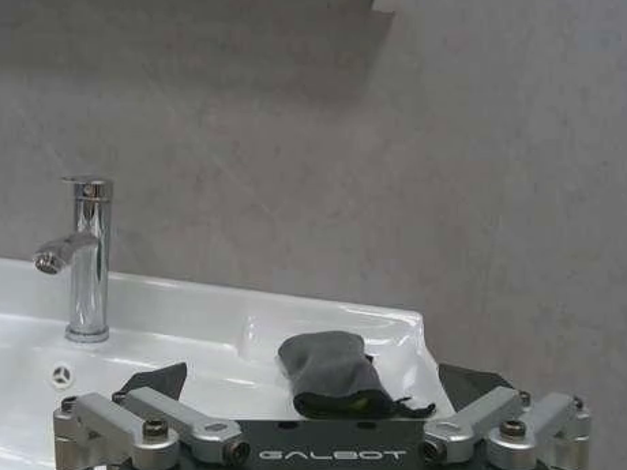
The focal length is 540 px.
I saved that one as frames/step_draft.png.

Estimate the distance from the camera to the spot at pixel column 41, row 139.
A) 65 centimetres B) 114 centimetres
A)
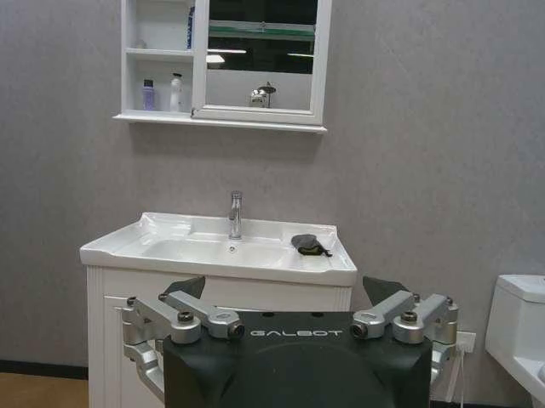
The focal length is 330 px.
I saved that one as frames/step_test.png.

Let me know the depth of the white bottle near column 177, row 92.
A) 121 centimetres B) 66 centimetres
A)
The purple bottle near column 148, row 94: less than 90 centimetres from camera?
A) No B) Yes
A)
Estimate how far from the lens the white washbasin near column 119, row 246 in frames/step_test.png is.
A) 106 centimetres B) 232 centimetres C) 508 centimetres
A)
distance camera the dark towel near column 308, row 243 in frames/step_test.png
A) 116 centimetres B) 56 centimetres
A)
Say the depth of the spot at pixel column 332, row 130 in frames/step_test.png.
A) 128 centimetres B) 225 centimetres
A)
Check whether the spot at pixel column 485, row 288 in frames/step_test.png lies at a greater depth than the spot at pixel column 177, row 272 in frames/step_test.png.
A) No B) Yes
B)
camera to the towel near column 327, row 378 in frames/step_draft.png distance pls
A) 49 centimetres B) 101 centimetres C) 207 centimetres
A)
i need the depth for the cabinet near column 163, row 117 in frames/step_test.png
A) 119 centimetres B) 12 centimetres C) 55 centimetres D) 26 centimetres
A)
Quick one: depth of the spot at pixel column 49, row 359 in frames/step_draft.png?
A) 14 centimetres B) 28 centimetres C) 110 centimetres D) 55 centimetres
D)
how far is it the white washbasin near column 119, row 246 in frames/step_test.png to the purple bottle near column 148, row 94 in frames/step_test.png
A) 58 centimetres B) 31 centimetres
A)
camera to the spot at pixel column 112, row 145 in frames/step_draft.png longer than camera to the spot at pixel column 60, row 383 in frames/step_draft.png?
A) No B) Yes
B)
